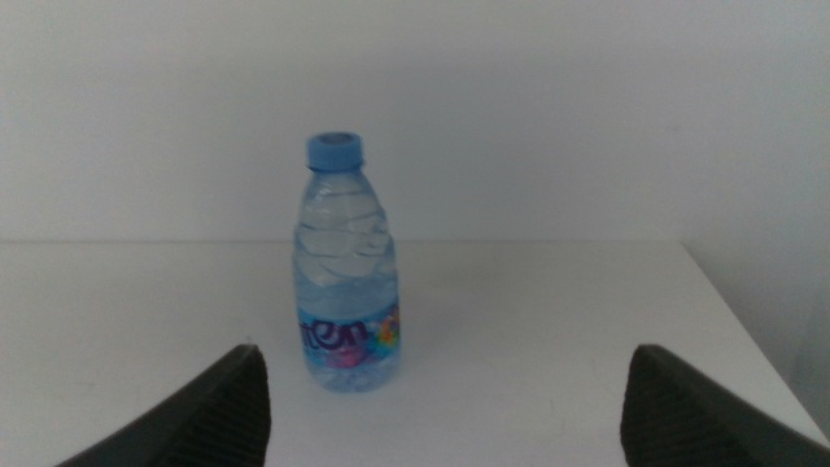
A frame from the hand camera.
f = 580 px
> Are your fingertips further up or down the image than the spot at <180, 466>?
up
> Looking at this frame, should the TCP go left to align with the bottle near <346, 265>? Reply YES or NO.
YES
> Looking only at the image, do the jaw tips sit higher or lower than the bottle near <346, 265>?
lower
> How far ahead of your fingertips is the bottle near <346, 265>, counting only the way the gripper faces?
roughly 8.5 inches
